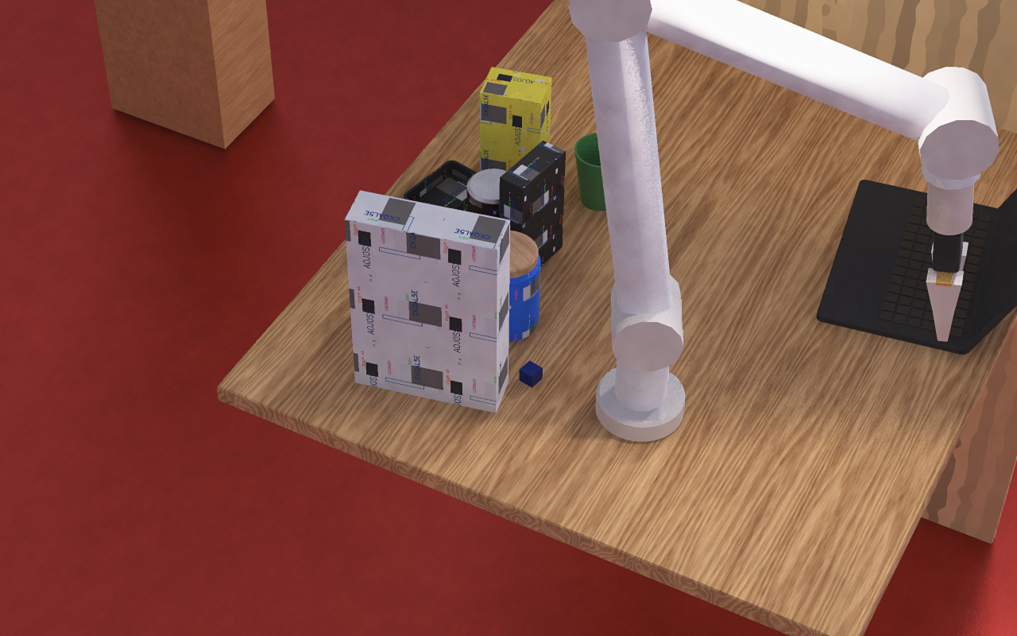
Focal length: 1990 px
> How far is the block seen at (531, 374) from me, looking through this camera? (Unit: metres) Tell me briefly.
Around 2.61 metres.
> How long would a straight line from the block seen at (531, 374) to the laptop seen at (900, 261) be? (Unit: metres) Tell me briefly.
Looks like 0.57 metres.
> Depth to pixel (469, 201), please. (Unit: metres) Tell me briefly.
Estimated at 2.75 metres.
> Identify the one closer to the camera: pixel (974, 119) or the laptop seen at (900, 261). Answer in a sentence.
Pixel (974, 119) is closest.
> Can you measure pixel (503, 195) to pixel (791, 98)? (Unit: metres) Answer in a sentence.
That's roughly 0.62 metres.
